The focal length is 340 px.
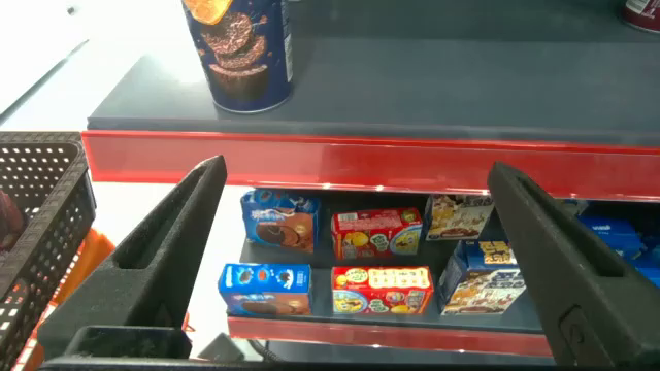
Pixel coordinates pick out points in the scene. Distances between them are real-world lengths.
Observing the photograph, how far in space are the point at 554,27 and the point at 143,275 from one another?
1.418 feet

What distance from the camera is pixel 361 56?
0.995 feet

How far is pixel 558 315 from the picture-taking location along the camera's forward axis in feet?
0.287

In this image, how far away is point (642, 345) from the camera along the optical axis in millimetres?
64

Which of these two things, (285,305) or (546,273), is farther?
(285,305)

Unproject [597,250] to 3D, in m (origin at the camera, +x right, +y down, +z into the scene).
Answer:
(0.068, 0.016, 0.085)

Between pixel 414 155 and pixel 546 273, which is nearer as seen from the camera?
pixel 546 273

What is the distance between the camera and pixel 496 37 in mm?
325

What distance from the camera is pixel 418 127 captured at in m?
0.237

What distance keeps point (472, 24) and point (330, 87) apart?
185 millimetres

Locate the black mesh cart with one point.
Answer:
(42,206)

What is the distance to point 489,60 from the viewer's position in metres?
0.294

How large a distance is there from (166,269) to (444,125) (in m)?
0.206

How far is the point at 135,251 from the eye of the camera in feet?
0.276

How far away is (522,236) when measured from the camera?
105 millimetres

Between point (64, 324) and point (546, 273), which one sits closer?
point (64, 324)

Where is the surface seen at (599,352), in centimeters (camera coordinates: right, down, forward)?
(5.9, 3.6, 7.3)

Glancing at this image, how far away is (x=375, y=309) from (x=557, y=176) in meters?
0.370
